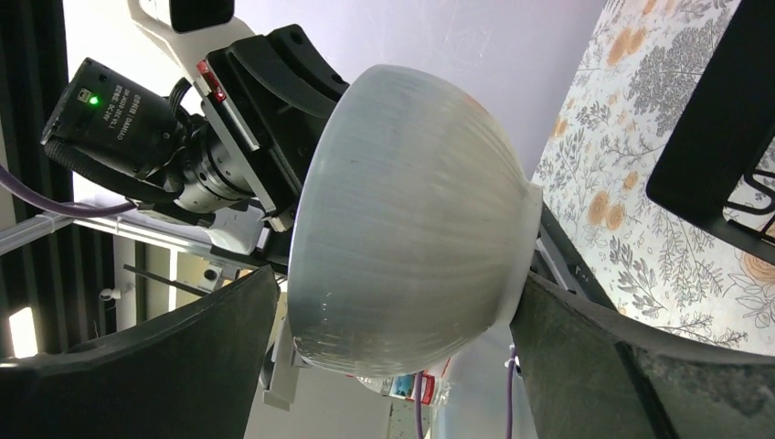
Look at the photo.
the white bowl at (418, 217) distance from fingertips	5 cm
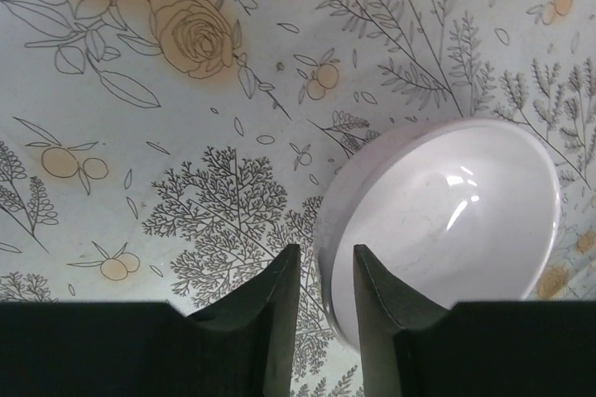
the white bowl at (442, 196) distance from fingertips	7 cm
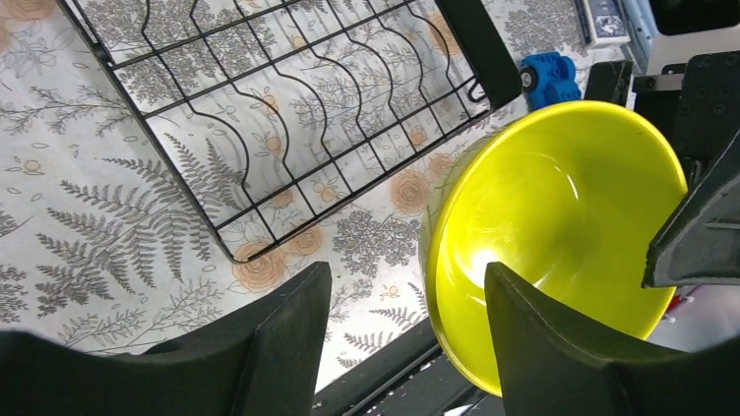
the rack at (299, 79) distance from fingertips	27 cm
